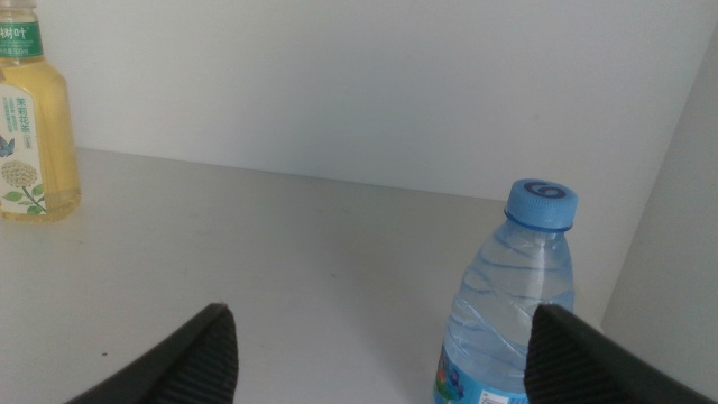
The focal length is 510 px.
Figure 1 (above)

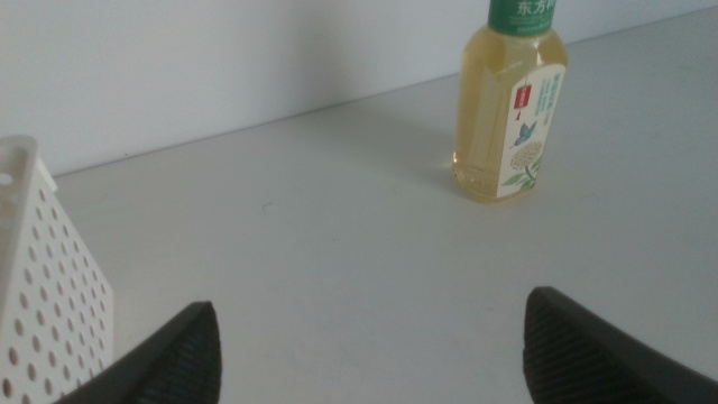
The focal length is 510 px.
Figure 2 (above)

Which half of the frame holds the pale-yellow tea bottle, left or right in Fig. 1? left
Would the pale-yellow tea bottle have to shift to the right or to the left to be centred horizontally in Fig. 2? left
